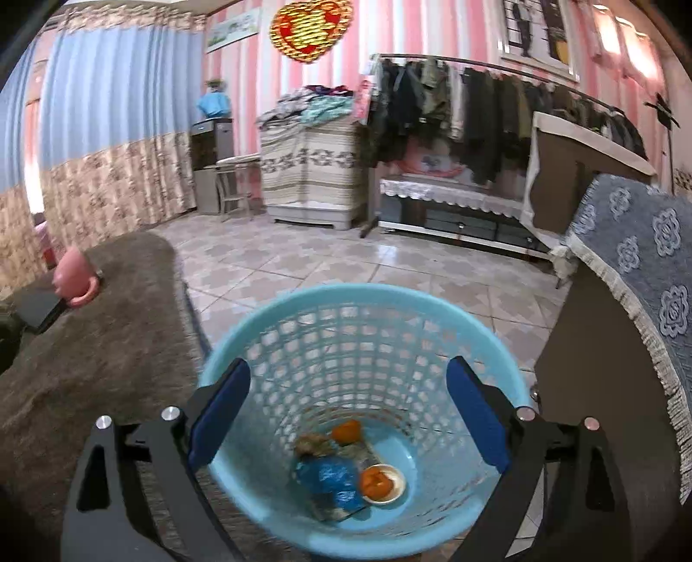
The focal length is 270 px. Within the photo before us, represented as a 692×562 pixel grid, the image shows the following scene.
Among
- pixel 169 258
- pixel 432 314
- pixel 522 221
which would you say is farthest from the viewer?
pixel 522 221

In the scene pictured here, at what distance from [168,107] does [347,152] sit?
206.7 centimetres

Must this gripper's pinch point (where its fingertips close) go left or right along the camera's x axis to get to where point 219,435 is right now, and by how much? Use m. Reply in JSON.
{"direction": "left", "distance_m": 0.045}

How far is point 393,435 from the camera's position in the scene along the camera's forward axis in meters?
0.347

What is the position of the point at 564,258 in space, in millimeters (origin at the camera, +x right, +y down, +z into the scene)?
(546, -64, 505)

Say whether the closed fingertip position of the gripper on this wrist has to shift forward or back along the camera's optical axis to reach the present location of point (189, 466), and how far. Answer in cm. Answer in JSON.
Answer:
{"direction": "back", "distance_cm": 8.2}

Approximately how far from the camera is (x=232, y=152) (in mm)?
2390

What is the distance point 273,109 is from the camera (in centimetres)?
161.1

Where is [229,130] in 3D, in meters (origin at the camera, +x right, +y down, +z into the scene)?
(-1.224, -1.593, 2.243)

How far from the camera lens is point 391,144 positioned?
5.184 feet

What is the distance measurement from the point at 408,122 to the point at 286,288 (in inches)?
47.68

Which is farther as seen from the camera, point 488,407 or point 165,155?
point 165,155

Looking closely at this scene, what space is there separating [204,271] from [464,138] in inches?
67.70

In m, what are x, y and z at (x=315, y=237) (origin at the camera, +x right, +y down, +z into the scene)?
(-0.218, -0.320, 1.830)

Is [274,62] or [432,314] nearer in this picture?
[432,314]

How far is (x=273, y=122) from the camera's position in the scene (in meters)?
1.669

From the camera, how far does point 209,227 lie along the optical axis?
2097 millimetres

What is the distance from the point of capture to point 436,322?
0.265m

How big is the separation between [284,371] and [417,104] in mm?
1705

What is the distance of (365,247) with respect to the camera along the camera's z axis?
169.0 centimetres

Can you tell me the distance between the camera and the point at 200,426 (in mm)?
63

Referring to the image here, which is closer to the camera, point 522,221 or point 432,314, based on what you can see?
point 432,314

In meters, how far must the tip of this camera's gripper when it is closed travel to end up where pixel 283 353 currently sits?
0.159

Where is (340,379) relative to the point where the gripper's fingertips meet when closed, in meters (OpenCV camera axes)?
(-0.010, 0.088, 0.202)

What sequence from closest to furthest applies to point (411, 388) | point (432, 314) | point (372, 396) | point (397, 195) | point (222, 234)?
point (432, 314)
point (411, 388)
point (372, 396)
point (397, 195)
point (222, 234)

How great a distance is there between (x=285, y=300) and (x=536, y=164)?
61.27 inches

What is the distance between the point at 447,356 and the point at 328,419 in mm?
202
